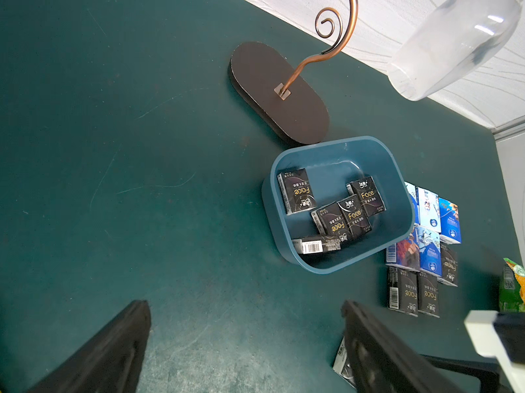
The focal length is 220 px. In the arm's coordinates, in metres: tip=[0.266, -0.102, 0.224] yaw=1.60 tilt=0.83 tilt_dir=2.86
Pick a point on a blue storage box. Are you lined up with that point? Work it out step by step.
Blue storage box: pixel (340, 161)
Spot straight below the gripper: (196, 284)
Gap right in the picture ≈ 0.245 m
Gap up in the picture ≈ 0.190 m
Picture right, in the arm's axes = (cos(yaw), sin(yaw)) = (cos(1.60), sin(1.60)) = (-0.029, 1.000)
Picture up, in the arm's axes = (-sin(yaw), cos(yaw)) = (-1.000, -0.029)
Move = gap right * picture right + gap up * picture up = 0.245 * (-0.029, 1.000) + 0.190 * (-1.000, -0.029) = (-0.197, 0.239) m
Goal = tip + move = (0.266, -0.102) + (-0.197, 0.239) = (0.069, 0.137) m
Length of the move = sqrt((-0.197)^2 + 0.239^2) = 0.310 m
Lined up (within 0.02 m)? 0.310 >= 0.02, so no
